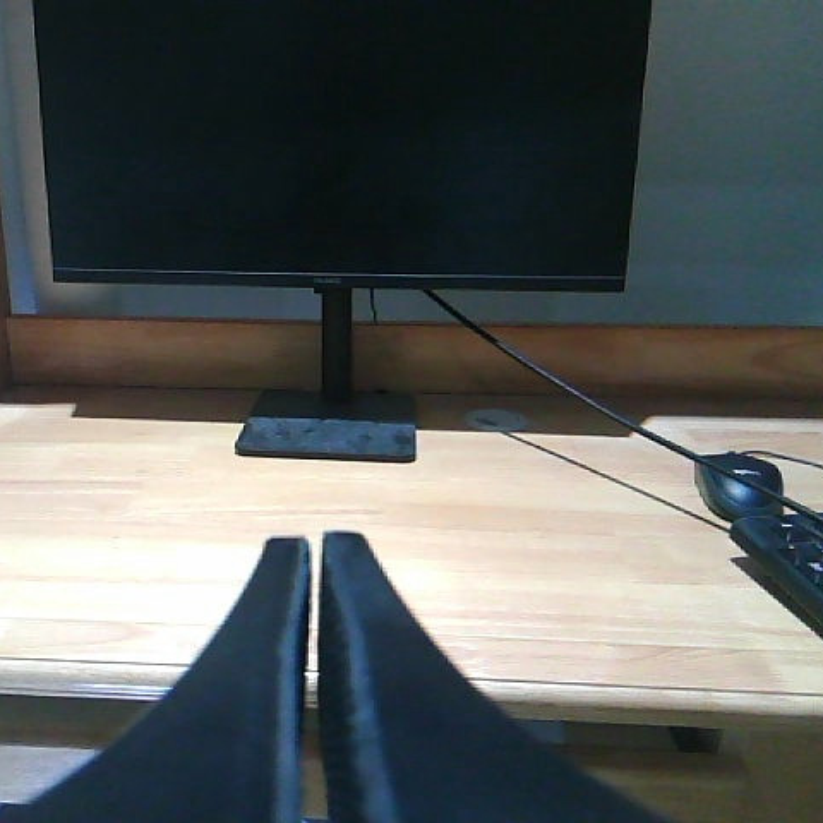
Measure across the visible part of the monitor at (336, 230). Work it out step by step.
Actual size ~ 51.4 cm
Edge pixels: (50, 230), (628, 230)
Apparent size = 628 - 50 = 578 px
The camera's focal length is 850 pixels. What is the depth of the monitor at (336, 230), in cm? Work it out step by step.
Depth = focal length * actual size / apparent size = 850 * 51.4 / 578 = 75.6 cm
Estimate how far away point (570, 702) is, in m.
0.485
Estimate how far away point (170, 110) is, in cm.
73.8
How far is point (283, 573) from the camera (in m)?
0.110
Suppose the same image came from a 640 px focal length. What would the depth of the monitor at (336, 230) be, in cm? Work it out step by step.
Depth = focal length * actual size / apparent size = 640 * 51.4 / 578 = 56.9 cm
